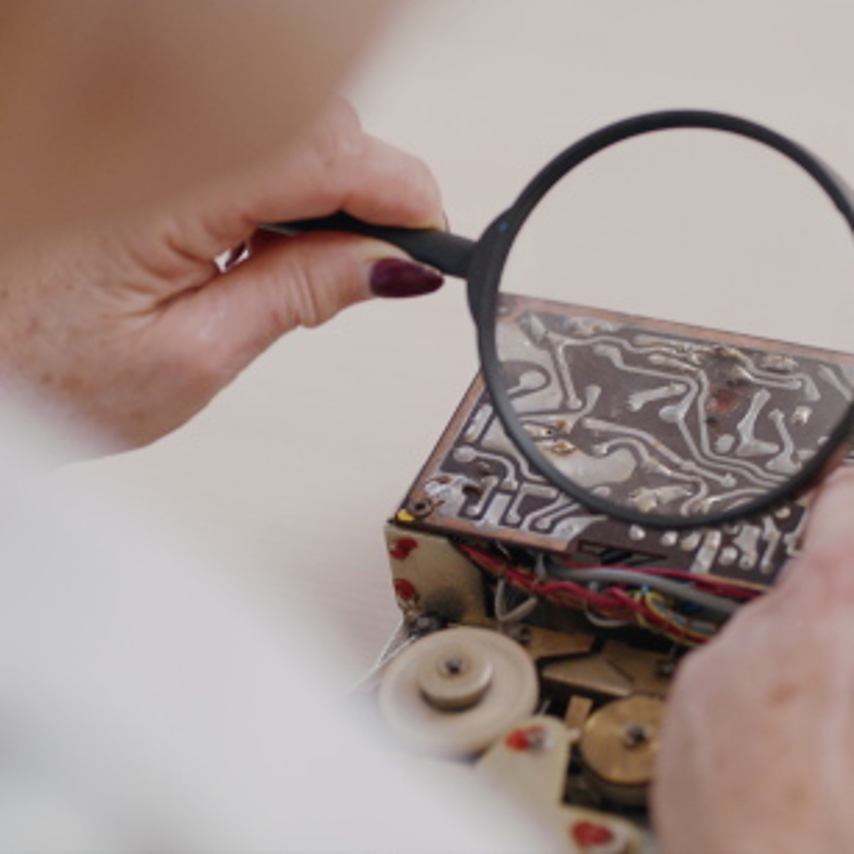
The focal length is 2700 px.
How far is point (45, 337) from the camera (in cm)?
61.4
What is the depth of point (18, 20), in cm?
40.5
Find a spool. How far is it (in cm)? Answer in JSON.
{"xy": [457, 691], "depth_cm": 59.4}
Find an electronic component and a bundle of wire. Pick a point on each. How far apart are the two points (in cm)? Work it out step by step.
Electronic component: pixel (730, 438), depth ≈ 63.1 cm
Bundle of wire: pixel (624, 593), depth ≈ 60.7 cm
Offset across the image ≈ 4.3 cm
Depth offset = 63.1 - 60.7 = 2.4 cm
Total distance = √(offset across the image² + depth offset²) = √(4.3² + 2.4²) = 4.9 cm
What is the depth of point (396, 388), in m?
0.78
